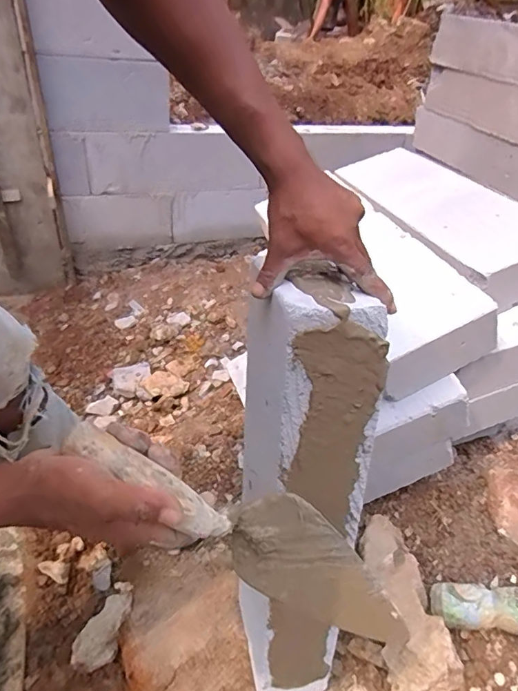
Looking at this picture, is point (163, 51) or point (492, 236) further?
point (492, 236)

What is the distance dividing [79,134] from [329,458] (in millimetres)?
1483

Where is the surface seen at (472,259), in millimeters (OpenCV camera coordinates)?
(398, -160, 867)

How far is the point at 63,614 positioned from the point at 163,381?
59.3 centimetres

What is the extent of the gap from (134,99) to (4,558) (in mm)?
1384

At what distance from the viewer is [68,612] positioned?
0.96 m

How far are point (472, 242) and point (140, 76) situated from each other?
122.6 centimetres

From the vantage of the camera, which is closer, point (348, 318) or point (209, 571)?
point (348, 318)

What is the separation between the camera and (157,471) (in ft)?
1.20

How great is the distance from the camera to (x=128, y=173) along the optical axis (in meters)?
1.67

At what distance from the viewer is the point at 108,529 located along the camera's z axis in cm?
34.1

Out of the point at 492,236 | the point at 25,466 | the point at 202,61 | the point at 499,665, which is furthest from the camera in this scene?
the point at 492,236

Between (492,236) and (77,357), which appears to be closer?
(492,236)

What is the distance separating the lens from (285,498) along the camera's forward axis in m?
0.40

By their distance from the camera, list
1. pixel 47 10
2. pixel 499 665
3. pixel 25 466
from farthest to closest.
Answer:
pixel 47 10
pixel 499 665
pixel 25 466

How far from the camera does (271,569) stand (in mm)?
403

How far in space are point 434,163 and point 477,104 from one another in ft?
0.51

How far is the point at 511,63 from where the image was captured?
101.3cm

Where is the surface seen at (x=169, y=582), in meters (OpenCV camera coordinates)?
(-0.168, 0.446, 0.895)

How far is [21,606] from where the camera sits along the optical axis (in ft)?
3.12

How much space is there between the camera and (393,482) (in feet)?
2.78

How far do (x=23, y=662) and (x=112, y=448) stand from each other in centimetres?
79.9

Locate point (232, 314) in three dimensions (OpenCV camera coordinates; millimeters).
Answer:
(-85, -102, 1548)
